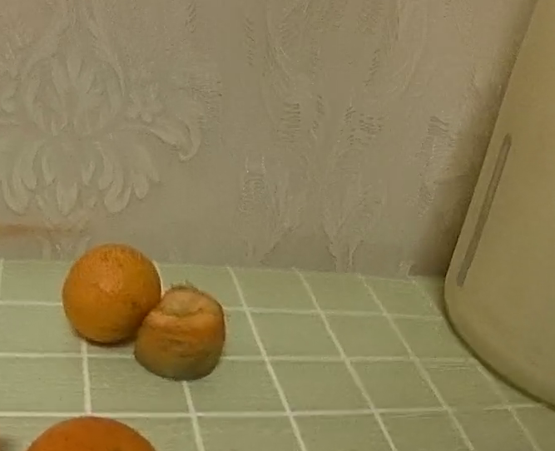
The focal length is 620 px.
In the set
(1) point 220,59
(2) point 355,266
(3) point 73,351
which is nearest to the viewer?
(3) point 73,351

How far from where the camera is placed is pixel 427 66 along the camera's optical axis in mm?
328

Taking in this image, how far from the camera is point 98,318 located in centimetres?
22.3

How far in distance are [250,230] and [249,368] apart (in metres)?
0.108

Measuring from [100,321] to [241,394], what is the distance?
0.061 m

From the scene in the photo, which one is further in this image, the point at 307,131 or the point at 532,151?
the point at 307,131

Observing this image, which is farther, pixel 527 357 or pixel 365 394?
pixel 527 357

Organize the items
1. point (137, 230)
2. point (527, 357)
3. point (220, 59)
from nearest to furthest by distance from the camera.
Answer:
point (527, 357) < point (220, 59) < point (137, 230)

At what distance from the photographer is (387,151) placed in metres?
0.343

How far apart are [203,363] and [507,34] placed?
25.8 cm

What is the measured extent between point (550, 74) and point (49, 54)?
0.737 ft

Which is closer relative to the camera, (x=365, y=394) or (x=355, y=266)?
(x=365, y=394)

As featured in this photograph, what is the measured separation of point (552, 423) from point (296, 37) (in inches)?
8.57

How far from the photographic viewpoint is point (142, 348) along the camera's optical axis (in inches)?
8.77

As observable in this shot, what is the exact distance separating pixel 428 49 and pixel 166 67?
0.141m

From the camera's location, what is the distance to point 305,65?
0.309m

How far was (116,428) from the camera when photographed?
0.152 meters

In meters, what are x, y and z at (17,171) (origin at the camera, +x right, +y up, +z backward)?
(-0.124, 0.029, -0.283)

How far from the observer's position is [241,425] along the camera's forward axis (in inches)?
8.39

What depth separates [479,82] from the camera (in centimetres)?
34.2

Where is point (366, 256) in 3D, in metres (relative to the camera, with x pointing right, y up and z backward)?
(0.053, -0.017, -0.368)

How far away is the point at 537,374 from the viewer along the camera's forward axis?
27.0cm

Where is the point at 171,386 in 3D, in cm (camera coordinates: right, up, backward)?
(-3.9, -6.0, -22.4)
